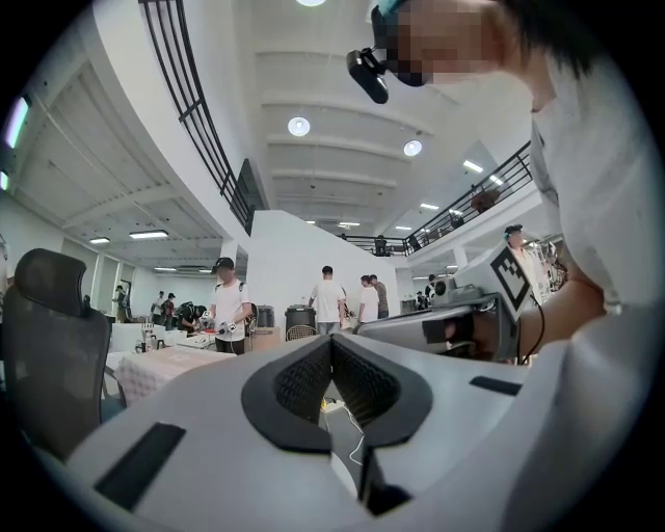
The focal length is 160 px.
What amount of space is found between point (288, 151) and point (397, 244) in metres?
5.609

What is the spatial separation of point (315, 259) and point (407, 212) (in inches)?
210.07

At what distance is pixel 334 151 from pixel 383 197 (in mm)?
3089

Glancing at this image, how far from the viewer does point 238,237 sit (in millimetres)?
3040

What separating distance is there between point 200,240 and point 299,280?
260.0 cm

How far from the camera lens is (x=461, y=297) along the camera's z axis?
120mm

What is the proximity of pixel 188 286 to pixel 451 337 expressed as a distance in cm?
652.0

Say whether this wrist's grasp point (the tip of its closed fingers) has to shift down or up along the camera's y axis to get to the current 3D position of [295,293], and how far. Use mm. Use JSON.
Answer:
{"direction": "down", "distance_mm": 646}

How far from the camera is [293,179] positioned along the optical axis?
5316mm

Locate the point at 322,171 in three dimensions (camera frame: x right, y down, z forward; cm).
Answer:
(-31.1, -331.8, 520.2)

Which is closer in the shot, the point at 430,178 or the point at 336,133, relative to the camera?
the point at 336,133

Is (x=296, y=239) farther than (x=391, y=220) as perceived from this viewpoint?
No

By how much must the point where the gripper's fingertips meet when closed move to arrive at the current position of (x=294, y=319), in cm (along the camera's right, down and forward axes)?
(-69.9, 101.1, 270.5)

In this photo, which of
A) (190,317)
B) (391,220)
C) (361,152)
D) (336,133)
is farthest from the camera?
(391,220)

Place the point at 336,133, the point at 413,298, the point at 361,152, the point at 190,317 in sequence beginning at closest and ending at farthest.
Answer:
the point at 190,317 → the point at 336,133 → the point at 361,152 → the point at 413,298

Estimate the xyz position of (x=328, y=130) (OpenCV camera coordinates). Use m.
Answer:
(-0.068, -3.908, 3.781)

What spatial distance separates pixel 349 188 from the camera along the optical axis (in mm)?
5928

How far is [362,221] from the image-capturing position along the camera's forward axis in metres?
7.724

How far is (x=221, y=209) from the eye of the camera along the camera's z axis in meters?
2.267

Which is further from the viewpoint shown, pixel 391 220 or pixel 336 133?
pixel 391 220

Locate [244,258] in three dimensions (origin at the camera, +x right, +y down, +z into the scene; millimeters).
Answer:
(-2283, -133, 3825)

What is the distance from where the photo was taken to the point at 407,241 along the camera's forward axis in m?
6.467

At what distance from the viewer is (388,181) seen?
5671 mm

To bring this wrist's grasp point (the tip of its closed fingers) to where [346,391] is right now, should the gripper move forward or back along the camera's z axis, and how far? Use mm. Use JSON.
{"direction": "back", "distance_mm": 23}

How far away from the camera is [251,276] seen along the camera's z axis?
3.458 m

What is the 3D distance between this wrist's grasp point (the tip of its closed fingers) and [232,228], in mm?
3349

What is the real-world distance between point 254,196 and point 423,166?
6223 millimetres
